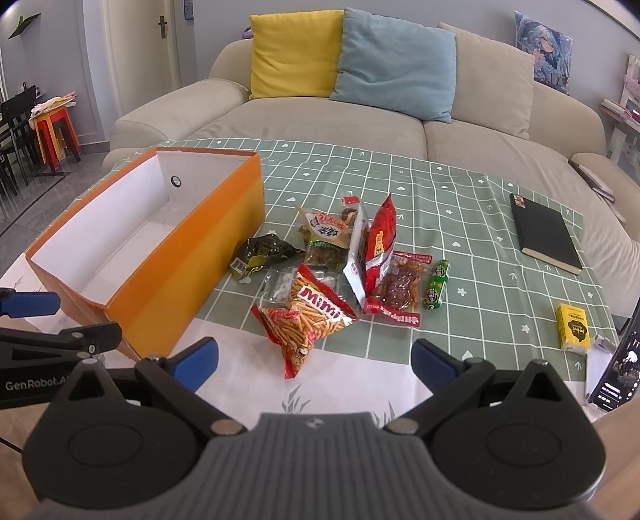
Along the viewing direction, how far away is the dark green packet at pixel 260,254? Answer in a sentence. Seen from the camera, the dark green packet at pixel 260,254 lies at a depth of 38.9 centimetres.
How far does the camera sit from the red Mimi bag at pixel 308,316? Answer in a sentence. Along the camera's viewing axis, the red Mimi bag at pixel 308,316 is 28.5 centimetres out.
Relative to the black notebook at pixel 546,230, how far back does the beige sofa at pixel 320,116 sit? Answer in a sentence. Compared with the black notebook at pixel 546,230, the beige sofa at pixel 320,116 is farther from the lens by 37.6 centimetres.
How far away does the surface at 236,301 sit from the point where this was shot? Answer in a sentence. The z-distance from the camera to the surface at 236,301 is 36.1 centimetres.
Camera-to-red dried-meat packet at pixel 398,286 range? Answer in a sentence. The red dried-meat packet at pixel 398,286 lies at roughly 36.3 centimetres from the camera.
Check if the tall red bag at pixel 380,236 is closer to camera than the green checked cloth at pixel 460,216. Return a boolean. True
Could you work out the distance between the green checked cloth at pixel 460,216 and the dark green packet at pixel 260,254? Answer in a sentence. The green checked cloth at pixel 460,216 and the dark green packet at pixel 260,254 sit about 36.4 centimetres from each other.
